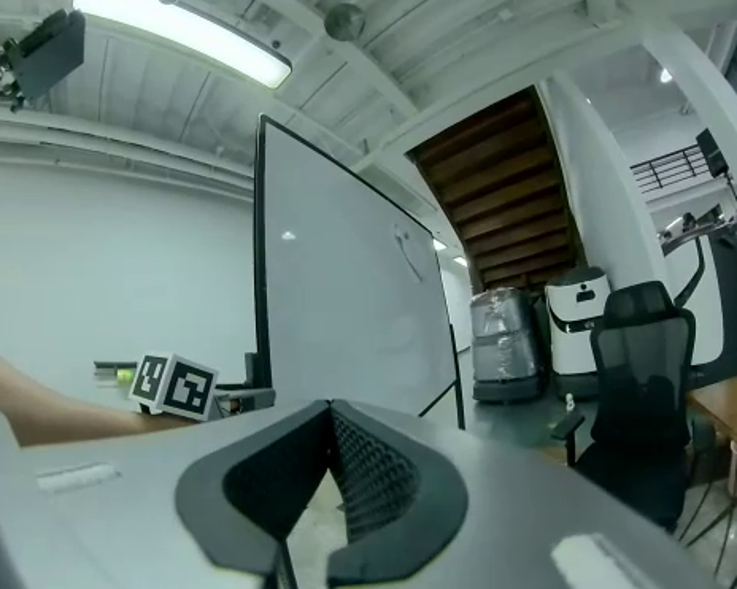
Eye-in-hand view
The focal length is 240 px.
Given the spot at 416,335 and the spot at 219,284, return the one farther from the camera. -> the spot at 219,284
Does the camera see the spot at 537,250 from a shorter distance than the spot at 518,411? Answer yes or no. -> no
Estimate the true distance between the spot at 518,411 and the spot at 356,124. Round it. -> about 2.8 m
